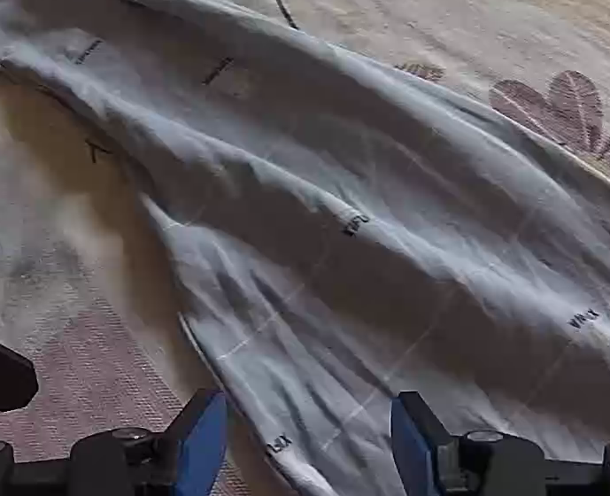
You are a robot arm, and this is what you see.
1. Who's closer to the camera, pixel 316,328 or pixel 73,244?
Pixel 316,328
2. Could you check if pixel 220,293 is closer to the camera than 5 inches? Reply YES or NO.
NO
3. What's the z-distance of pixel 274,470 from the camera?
8.2 inches
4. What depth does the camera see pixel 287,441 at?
8.2 inches
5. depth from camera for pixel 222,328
9.4 inches
